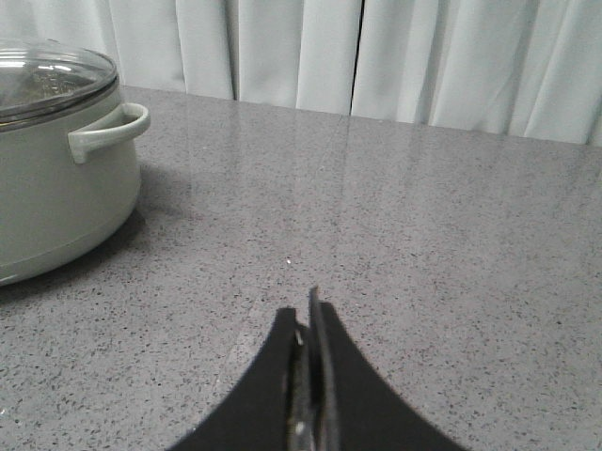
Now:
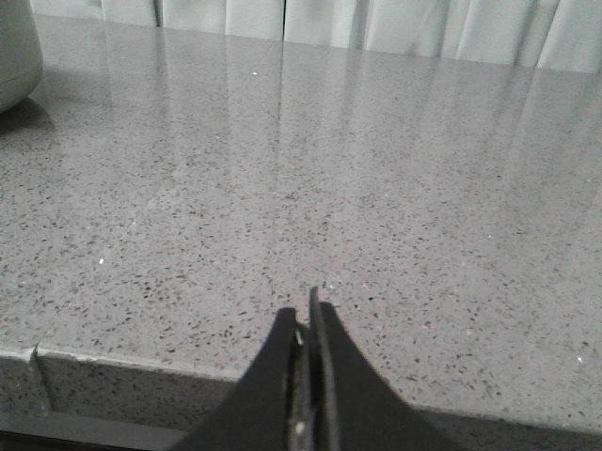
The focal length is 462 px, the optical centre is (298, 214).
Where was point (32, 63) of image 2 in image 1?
[133, 192]
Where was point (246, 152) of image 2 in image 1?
[315, 282]
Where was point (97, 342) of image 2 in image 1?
out of view
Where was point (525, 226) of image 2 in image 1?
[583, 396]
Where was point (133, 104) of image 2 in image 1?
[214, 215]
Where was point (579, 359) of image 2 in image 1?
out of view
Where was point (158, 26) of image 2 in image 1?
[234, 100]
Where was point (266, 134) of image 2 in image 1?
[333, 256]
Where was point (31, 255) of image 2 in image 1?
[137, 419]
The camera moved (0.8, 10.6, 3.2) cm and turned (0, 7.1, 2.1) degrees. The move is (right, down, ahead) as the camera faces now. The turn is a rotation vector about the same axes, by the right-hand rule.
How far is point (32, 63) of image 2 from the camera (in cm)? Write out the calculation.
In image 1: (133, 192)
Lens distortion: small
Without the rotation = (133, 192) rotated by (0, -7.1, -2.1) degrees = (64, 198)
Parallax in y = 198 - 63 = 135 px
Pixels from centre = 198 - 214 = -16 px
Depth = (focal length · move down - pixels from centre · move ahead) / parallax = (462 · 10.6 - (-16) · 3.2) / 135 = (4897.2 - (-51.2)) / 135 = 4948.4 / 135 = 36.7 cm
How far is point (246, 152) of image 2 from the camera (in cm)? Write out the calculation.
In image 1: (315, 282)
Lens distortion: small
Without the rotation = (315, 282) rotated by (0, -7.1, -2.1) degrees = (260, 283)
Parallax in y = 283 - 152 = 131 px
Pixels from centre = 283 - 214 = 69 px
Depth = (focal length · move down - pixels from centre · move ahead) / parallax = (462 · 10.6 - 69 · 3.2) / 131 = (4897.2 - 220.8) / 131 = 4676.4 / 131 = 35.7 cm
